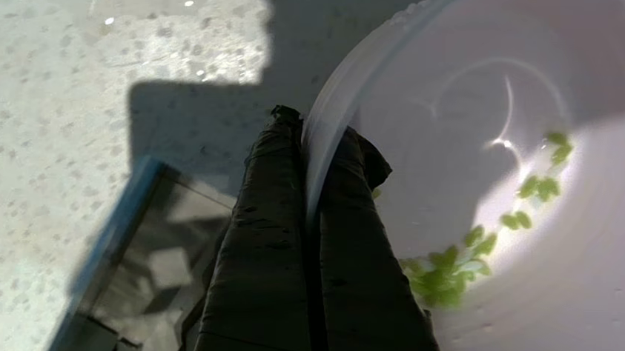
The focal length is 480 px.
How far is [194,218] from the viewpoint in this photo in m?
0.17

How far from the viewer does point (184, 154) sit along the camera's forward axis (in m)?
0.16

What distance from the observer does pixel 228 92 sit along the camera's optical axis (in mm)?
158

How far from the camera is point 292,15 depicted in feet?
0.50

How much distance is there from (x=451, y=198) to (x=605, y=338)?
64mm

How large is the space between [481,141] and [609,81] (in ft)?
0.13

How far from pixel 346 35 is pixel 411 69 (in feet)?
0.08

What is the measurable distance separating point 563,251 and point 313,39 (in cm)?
11.4

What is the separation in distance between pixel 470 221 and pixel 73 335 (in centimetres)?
15.4

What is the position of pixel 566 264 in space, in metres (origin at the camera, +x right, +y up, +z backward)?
(0.086, -0.031, -0.178)

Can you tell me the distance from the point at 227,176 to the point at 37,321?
9.2cm

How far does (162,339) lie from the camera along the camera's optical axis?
0.18m

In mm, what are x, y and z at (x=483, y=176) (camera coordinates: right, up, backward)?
(59, 0, -177)

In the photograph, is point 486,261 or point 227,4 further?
point 486,261

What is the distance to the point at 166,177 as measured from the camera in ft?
0.54

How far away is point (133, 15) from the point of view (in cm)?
14.6

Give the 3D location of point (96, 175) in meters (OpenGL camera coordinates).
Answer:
(-0.074, 0.000, -0.158)

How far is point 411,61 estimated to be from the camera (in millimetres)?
156

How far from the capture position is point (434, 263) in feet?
0.60

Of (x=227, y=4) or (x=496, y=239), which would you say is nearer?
(x=227, y=4)
